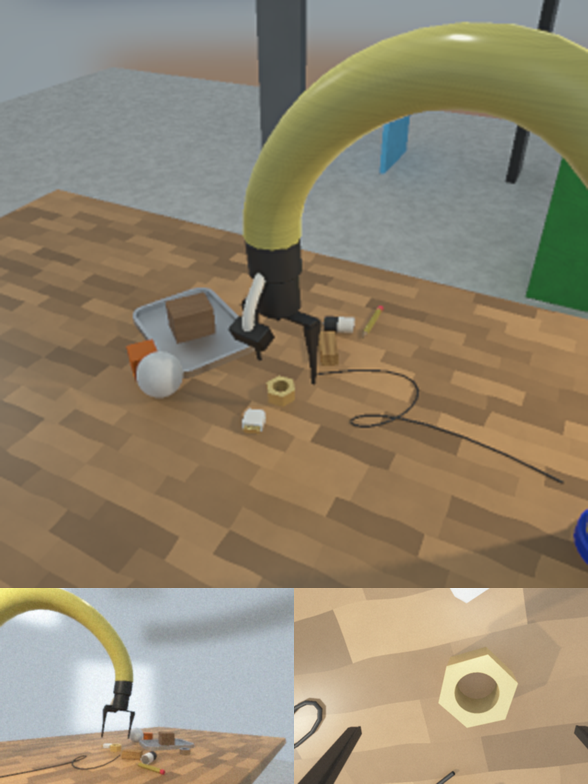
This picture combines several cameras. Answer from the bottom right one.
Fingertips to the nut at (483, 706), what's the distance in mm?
35 mm

